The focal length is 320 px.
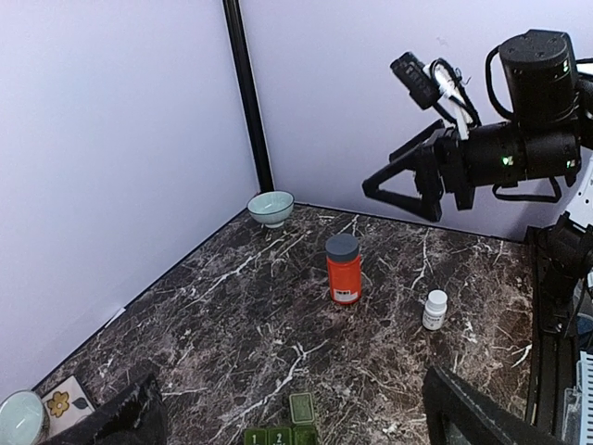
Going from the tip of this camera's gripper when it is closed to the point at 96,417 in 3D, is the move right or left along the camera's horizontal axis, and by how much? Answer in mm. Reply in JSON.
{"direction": "left", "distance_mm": 51}

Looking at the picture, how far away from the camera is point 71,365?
45.4 centimetres

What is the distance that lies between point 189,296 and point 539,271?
678 millimetres

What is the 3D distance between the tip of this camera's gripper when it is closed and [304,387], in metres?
0.346

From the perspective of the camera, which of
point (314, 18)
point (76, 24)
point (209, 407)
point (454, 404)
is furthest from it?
point (314, 18)

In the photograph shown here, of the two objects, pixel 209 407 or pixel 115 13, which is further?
pixel 115 13

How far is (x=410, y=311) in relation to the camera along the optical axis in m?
0.475

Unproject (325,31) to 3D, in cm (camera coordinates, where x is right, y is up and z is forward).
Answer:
(8.3, 43.1, 62.3)

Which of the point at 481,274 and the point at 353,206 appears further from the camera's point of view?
the point at 353,206

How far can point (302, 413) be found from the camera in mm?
336

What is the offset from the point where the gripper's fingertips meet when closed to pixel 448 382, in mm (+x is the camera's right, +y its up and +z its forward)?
(45, 8, -15)

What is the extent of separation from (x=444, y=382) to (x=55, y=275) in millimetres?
619

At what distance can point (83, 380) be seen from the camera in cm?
42.7

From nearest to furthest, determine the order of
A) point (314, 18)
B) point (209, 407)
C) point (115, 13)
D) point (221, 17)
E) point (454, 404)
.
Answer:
1. point (454, 404)
2. point (209, 407)
3. point (115, 13)
4. point (314, 18)
5. point (221, 17)

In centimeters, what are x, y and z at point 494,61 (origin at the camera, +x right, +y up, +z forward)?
(39.3, 31.0, 46.4)

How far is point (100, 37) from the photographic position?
0.459 m

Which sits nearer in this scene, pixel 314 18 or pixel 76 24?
pixel 76 24

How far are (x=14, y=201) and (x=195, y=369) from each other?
41.2 centimetres

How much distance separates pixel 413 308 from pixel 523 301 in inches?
7.92

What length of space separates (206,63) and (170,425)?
0.748 meters

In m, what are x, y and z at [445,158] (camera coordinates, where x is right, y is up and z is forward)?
(0.129, 0.054, 0.236)

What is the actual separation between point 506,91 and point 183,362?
2.494 feet

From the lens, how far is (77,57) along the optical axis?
0.434 meters

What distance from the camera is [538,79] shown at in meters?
0.159

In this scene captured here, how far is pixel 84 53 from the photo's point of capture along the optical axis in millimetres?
444

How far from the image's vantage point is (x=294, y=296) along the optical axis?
55.2 cm

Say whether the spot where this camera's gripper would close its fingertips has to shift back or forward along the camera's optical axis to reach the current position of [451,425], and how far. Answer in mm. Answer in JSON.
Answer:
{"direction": "back", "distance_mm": 18}
